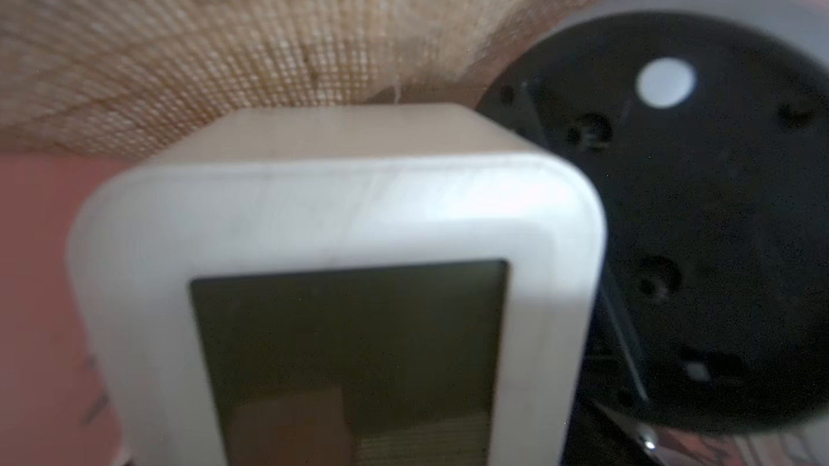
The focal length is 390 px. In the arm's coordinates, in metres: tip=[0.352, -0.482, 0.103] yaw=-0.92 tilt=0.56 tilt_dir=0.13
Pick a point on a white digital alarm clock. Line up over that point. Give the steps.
White digital alarm clock: at (335, 274)
Going straight down, the gripper lands at: (400, 406)
Gap right in the image ≈ -0.021 m
Gap up in the image ≈ 0.039 m
Image right, in the arm's axes = (cos(yaw), sin(yaw)) = (cos(-0.92), sin(-0.92)) = (0.606, -0.796)
Image up, in the arm's axes = (-sin(yaw), cos(yaw)) = (0.796, 0.606)
Move = gap right × image right + gap up × image up = -0.021 × (0.606, -0.796) + 0.039 × (0.796, 0.606) = (0.018, 0.040) m
Goal = tip + move = (0.352, -0.482) + (0.018, 0.040) = (0.370, -0.442) m
Distance to move = √(0.018² + 0.040²) = 0.044 m
Lined up to begin with (within 0.02 m)? 0.044 ≥ 0.02, so no
